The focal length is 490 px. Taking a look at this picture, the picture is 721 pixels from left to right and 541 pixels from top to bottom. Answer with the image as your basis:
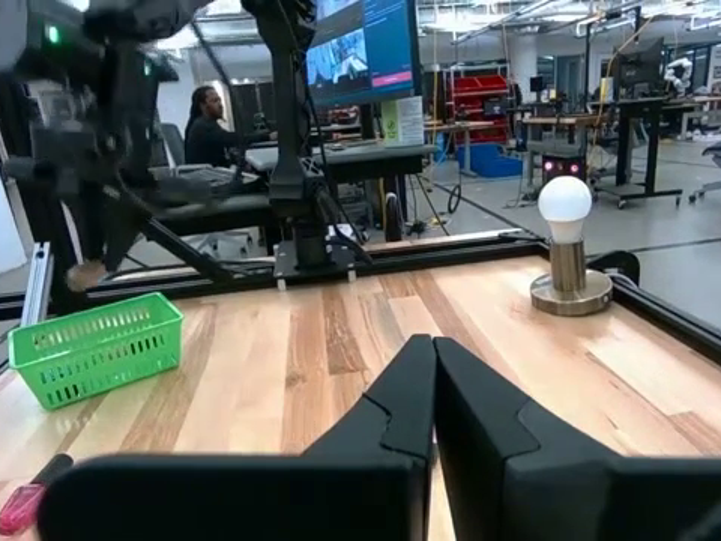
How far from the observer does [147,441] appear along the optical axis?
1.367 feet

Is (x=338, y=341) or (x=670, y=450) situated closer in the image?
(x=670, y=450)

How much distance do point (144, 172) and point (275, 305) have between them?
0.910ft

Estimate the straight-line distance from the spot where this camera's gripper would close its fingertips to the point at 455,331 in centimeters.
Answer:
45.9

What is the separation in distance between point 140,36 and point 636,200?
16.054 feet

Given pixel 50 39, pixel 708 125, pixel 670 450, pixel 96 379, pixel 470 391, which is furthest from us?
pixel 708 125

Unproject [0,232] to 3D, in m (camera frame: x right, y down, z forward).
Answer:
(-2.632, -0.281, 3.685)

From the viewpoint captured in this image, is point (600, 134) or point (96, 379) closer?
point (96, 379)

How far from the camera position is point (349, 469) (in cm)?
3.5

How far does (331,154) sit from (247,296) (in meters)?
0.62

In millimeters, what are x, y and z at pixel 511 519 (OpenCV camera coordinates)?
(18, 29, 55)

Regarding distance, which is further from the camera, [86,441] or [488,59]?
[488,59]

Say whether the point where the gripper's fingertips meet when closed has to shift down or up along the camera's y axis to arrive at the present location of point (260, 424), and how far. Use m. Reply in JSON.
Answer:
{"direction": "down", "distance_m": 0.114}

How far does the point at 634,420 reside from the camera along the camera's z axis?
1.218 feet

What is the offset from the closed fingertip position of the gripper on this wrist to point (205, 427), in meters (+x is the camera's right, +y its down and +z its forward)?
(-0.150, 0.117, 0.318)

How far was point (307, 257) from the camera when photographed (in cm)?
76.6

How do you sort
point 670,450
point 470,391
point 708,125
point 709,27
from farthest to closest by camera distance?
point 708,125, point 709,27, point 670,450, point 470,391

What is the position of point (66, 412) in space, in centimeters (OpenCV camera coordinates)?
(-27.7, 13.5, 47.2)

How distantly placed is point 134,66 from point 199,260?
1.077 ft

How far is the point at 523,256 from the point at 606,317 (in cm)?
24.9

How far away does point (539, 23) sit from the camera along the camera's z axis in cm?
458.5

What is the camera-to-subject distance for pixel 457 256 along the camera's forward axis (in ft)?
2.58

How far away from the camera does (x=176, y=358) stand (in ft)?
1.75

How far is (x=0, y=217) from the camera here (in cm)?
366.8

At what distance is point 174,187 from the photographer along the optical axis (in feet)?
1.48

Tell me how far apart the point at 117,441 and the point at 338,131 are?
1.15m

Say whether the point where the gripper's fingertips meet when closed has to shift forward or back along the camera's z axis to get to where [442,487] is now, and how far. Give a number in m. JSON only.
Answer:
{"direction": "forward", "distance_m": 0.220}
